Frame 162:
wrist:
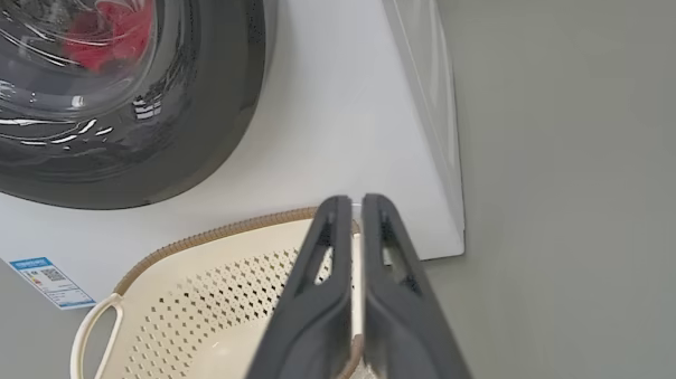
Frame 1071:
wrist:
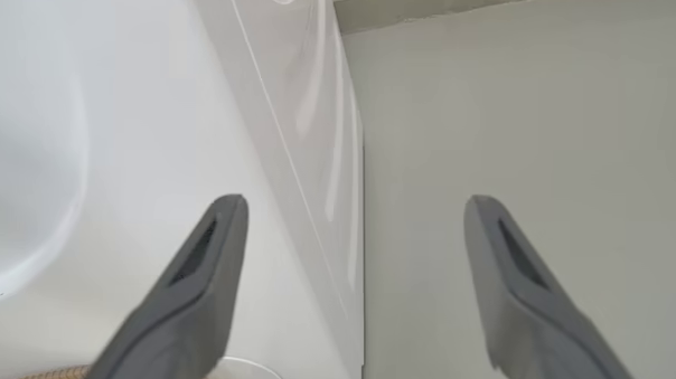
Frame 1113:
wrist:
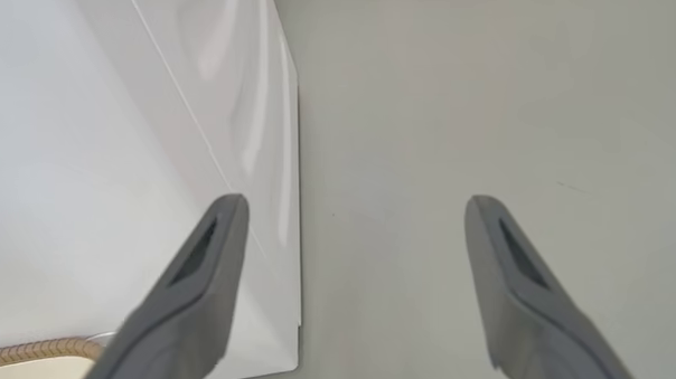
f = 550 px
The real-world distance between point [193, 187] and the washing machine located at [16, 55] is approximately 11.0 cm.
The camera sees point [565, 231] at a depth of 51.3 cm.
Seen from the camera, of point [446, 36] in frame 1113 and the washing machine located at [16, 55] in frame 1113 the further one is point [446, 36] in frame 1113.
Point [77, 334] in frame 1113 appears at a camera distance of 39.5 cm.
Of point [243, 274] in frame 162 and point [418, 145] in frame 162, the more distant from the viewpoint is point [243, 274] in frame 162.
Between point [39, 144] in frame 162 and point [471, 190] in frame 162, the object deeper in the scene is point [471, 190] in frame 162.
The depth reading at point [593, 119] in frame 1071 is 71.1 cm.
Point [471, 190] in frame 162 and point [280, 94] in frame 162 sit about 31.9 cm from each other.
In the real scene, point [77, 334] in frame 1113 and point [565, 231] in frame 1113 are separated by 41.2 cm, point to point.
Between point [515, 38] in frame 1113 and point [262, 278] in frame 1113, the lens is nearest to point [262, 278] in frame 1113.
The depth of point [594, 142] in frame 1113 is 56.9 cm.
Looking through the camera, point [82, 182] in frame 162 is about 53.4 cm away.
